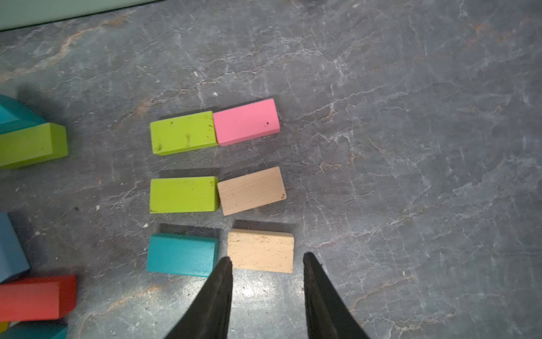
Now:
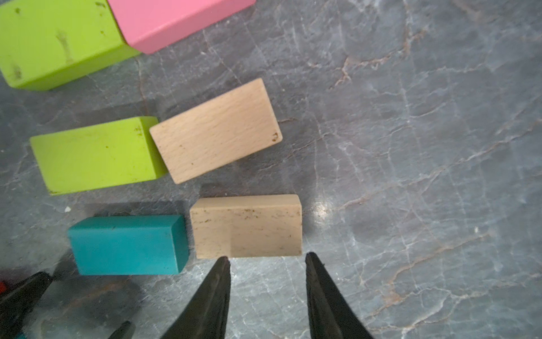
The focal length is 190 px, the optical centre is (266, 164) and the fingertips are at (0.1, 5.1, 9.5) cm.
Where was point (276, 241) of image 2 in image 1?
[277, 260]
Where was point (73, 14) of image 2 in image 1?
[196, 127]
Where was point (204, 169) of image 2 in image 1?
[242, 209]
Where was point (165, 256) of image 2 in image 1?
[205, 264]
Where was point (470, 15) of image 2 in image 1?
[380, 150]
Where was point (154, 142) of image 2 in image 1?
[218, 190]
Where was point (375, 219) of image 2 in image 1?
[339, 257]
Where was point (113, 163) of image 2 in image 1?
[193, 199]
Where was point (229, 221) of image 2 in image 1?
[250, 242]
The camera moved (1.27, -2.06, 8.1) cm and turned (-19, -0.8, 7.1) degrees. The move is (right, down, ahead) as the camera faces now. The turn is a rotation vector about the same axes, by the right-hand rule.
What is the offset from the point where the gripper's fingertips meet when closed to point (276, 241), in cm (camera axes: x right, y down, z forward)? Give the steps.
In image 1: (277, 260)
Lens distortion: small
Without the rotation = (277, 260) rotated by (19, 0.8, -7.1) degrees = (285, 188)
Disparity in y = 188 − 241 = -53 px
Pixels from centre = 188 − 164 = 24 px
Depth = (focal length × move down − pixels from centre × move ahead) / disparity = (190 × (-2.06) − 24 × 8.1) / (-53) = (-391.4 − 194.4) / (-53) = -585.8 / (-53) = 11.1 cm
Right of the camera ≈ 0.6 cm
Down from the camera ≈ 4.2 cm
From the fingertips = (right, down, depth) − fingertips = (0.6, 4.2, 11.1) − (0.1, 5.1, 9.5) = (0.5, -0.9, 1.6) cm
Between the fingers? no
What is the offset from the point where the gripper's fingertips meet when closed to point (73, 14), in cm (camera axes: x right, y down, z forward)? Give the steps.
In image 1: (196, 127)
Lens distortion: small
Without the rotation = (196, 127) rotated by (19, 0.8, -7.1) degrees = (182, 65)
Disparity in x = 182 − 73 = 109 px
Pixels from centre = 182 − 266 = -84 px
Depth = (focal length × move right − pixels from centre × move ahead) / disparity = (190 × 1.27 − (-84) × 8.1) / 109 = (241.3 − (-680.4)) / 109 = 921.7 / 109 = 8.5 cm
Right of the camera ≈ -8.7 cm
Down from the camera ≈ -6.2 cm
From the fingertips = (right, down, depth) − fingertips = (-8.7, -6.2, 8.5) − (0.1, 5.1, 9.5) = (-8.8, -11.3, -1.0) cm
Between the fingers? no
